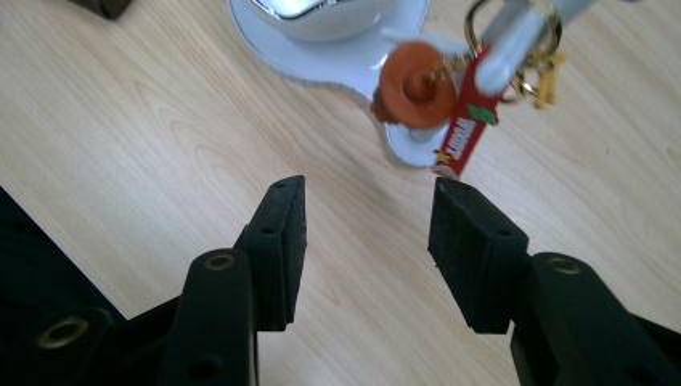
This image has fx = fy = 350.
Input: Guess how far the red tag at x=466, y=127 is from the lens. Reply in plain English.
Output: The camera is separated from the red tag at x=466, y=127 by 15.8 cm.
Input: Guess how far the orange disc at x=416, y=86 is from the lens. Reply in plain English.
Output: The camera is separated from the orange disc at x=416, y=86 by 15.7 cm.
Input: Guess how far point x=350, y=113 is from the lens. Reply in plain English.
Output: The camera is separated from point x=350, y=113 by 29.4 cm.
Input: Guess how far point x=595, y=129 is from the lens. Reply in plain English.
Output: The camera is separated from point x=595, y=129 by 29.7 cm.
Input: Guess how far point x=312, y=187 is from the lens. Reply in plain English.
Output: The camera is separated from point x=312, y=187 by 29.1 cm.
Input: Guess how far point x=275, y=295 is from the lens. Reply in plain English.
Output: The camera is separated from point x=275, y=295 by 7.7 cm.
